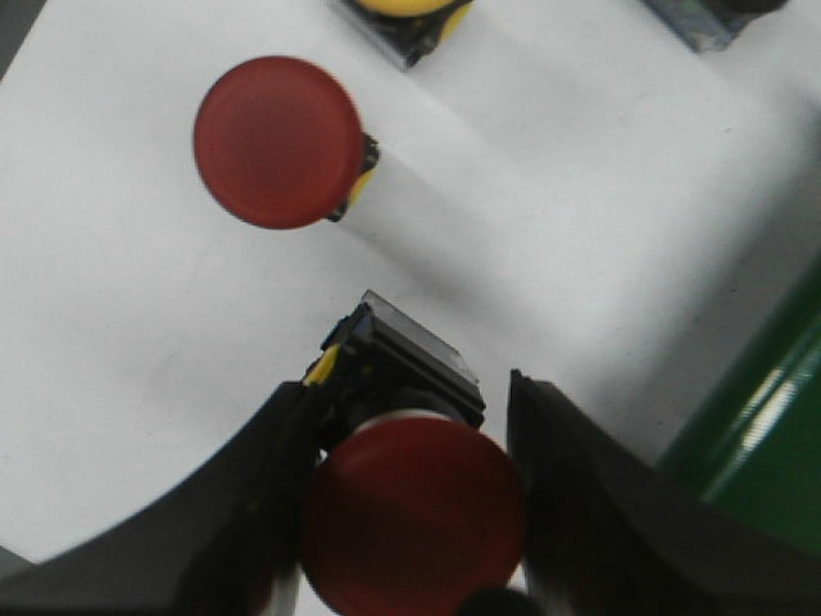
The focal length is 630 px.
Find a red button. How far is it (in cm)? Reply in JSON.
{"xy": [277, 128], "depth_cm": 14.2}
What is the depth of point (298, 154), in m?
0.143
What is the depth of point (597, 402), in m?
0.239
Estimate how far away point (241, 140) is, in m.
0.142
